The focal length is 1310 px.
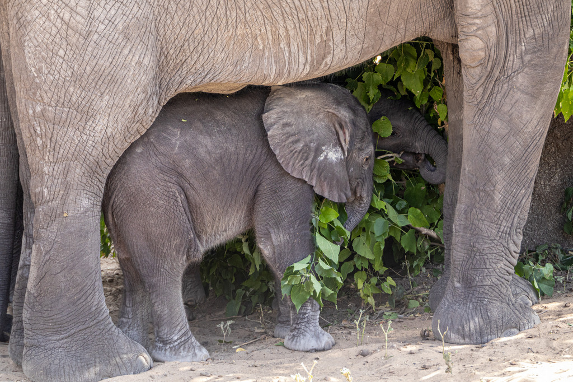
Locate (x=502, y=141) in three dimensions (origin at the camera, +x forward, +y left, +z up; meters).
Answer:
(7.11, -1.17, 0.27)

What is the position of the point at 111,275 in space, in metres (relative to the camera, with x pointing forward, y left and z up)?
(11.59, 1.55, -0.75)

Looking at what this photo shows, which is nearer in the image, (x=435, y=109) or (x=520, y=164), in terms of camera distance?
(x=520, y=164)

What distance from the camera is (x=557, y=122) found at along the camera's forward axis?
32.1ft

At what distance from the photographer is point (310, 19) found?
7203 millimetres

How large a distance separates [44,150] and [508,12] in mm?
2516

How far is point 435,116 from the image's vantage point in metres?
9.57

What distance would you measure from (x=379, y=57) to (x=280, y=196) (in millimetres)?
1765

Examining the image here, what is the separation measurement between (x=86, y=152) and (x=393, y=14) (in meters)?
1.99

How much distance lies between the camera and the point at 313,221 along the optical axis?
8180 millimetres

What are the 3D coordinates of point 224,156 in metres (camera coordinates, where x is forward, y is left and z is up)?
(7.94, 0.37, 0.21)

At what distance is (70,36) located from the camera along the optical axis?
6273 mm

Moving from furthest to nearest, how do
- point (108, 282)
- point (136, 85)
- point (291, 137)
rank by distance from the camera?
point (108, 282) > point (291, 137) > point (136, 85)

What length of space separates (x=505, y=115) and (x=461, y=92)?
1.24 metres

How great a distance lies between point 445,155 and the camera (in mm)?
8914

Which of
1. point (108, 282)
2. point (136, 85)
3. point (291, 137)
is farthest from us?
point (108, 282)

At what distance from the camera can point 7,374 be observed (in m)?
7.03

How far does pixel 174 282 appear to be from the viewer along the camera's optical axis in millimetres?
7617

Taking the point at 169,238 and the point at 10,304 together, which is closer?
the point at 169,238

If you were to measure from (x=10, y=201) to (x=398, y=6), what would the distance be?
2603 mm

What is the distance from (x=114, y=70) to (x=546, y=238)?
4705mm

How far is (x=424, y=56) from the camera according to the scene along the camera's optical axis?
887cm

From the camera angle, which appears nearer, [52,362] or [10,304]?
[52,362]
